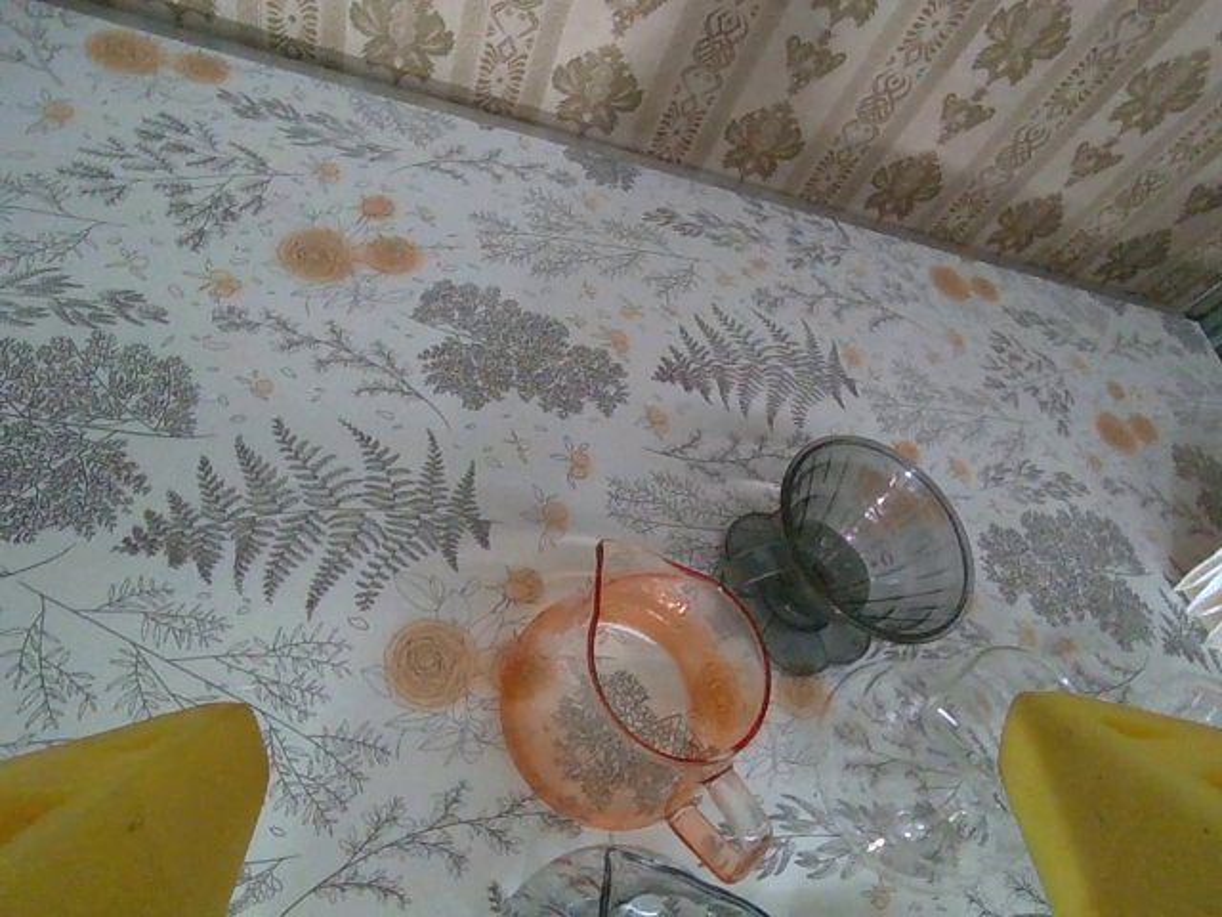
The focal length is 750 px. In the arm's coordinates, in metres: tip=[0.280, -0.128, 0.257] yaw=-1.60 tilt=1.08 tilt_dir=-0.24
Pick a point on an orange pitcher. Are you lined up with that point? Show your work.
Orange pitcher: pixel (634, 682)
Going straight down, the gripper lands at: (398, 880)
Error right in the picture ≈ 0.098 m
Error up in the picture ≈ 0.085 m
Picture right, in the arm's axes = (cos(yaw), sin(yaw)) = (cos(-1.60), sin(-1.60)) = (-0.029, -1.000)
Picture up, in the arm's axes = (-sin(yaw), cos(yaw)) = (1.000, -0.029)
Move = error right × picture right + error up × picture up = 0.098 × (-0.029, -1.000) + 0.085 × (1.000, -0.029) = (0.082, -0.100) m
Goal = tip + move = (0.280, -0.128) + (0.082, -0.100) = (0.362, -0.228) m
Length of the move = √(0.082² + (-0.100)²) = 0.129 m
Lined up (within 0.02 m)? 0.129 ≥ 0.02, so no
